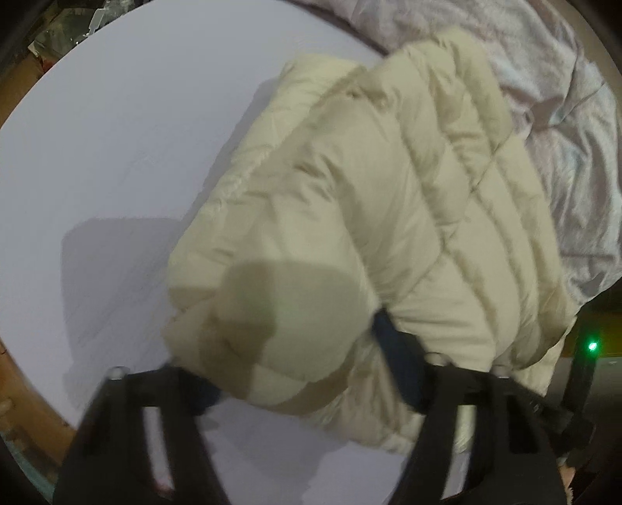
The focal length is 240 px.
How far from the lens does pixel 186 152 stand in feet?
0.36

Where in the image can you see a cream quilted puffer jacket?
(370, 202)

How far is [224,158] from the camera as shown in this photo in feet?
0.39

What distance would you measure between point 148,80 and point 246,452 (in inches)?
9.56

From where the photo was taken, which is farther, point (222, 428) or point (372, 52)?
point (372, 52)

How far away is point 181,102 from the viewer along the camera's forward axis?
0.11 meters

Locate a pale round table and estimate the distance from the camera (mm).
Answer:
[116, 155], 96 mm

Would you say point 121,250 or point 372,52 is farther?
point 372,52

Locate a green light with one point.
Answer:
(592, 346)

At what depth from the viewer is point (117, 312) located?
103 mm

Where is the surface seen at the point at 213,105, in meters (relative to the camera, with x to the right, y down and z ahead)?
(-0.059, -0.089, 0.117)

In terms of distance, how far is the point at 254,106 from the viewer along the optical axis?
12.6 cm

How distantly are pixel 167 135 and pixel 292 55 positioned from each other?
11.3 cm

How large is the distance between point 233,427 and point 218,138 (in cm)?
16.4

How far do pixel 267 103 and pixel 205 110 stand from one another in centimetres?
3.9

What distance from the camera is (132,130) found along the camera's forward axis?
9.9 cm

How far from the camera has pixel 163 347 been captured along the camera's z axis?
11.4 centimetres

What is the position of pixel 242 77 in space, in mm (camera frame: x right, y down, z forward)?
(-46, -117, 124)

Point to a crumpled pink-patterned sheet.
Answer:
(545, 116)

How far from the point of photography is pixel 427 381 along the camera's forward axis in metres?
0.06

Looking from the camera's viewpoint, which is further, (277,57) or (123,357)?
(277,57)
